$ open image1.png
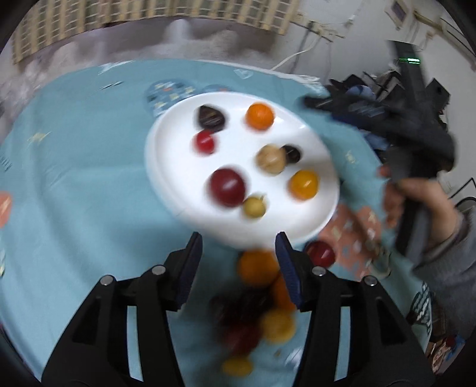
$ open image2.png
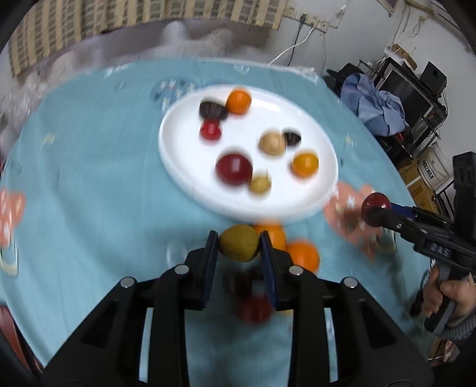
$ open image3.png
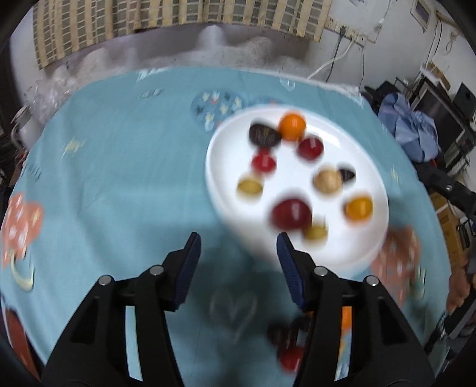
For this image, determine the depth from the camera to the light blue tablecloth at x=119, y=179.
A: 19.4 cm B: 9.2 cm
A
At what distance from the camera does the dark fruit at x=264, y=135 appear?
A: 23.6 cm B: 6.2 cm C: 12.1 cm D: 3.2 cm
A
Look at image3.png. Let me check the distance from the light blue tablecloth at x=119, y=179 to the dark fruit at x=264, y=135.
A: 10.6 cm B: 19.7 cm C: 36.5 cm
B
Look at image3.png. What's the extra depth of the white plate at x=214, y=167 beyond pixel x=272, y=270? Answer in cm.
2.7 cm.
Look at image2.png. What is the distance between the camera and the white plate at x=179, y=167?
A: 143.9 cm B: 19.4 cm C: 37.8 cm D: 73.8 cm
B
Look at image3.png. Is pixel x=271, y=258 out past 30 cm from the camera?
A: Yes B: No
B
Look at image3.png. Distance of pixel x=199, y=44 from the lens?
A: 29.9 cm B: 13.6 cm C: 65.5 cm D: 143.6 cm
C
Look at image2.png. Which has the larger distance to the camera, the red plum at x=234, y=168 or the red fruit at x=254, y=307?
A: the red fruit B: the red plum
B
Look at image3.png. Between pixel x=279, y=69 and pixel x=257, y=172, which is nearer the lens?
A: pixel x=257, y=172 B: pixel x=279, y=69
A
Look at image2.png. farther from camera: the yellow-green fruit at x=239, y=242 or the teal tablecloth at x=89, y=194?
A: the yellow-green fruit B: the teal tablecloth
B
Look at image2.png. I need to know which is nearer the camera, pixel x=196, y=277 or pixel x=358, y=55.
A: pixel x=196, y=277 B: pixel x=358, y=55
A
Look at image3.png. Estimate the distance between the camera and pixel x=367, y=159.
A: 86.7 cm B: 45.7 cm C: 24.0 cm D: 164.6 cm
C
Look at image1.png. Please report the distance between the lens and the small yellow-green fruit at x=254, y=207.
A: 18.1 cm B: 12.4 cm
A
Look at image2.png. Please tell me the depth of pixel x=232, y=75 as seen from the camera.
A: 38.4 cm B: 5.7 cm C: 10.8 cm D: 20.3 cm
A
